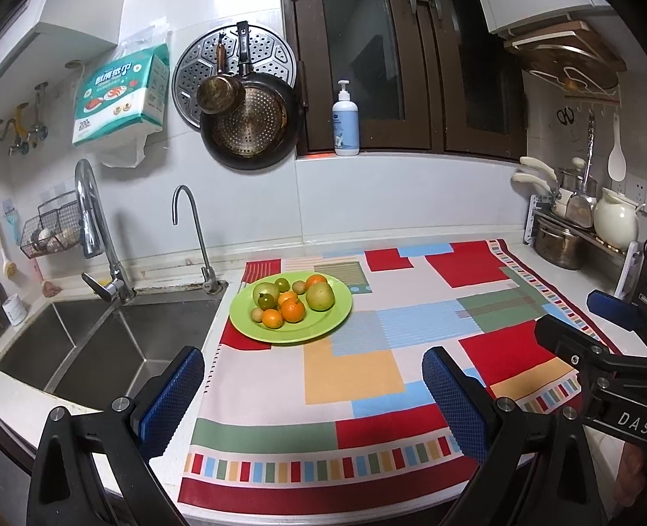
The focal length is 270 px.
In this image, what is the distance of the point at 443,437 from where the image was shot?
0.750 feet

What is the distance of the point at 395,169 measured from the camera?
60.3 cm

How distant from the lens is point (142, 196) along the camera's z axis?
561mm

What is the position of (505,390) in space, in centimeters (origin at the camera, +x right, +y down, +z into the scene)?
(24.8, 16.7, 26.6)

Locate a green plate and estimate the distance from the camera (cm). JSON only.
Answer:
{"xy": [316, 329], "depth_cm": 40.0}

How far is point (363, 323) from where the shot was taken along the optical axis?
43.2 centimetres

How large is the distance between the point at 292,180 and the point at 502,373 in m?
0.565

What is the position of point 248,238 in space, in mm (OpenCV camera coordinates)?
(-188, -61, 646)

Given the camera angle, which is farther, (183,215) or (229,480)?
(183,215)

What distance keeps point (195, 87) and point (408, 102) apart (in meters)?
0.532

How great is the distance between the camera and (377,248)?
66.6 cm

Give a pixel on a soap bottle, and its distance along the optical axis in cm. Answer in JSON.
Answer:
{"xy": [345, 122], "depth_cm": 55.1}

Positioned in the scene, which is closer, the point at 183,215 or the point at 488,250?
the point at 183,215

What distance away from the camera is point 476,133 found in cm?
62.9

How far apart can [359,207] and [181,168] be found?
447 mm

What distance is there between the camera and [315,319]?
0.442m

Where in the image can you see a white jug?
(615, 223)

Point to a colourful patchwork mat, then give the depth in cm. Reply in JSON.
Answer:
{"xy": [360, 386], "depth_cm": 31.5}

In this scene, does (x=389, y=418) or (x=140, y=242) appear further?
(x=140, y=242)

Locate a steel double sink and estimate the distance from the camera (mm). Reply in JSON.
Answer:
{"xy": [100, 347], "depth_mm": 417}

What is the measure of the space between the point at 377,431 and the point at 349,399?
5.7cm

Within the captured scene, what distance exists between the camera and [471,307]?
441mm
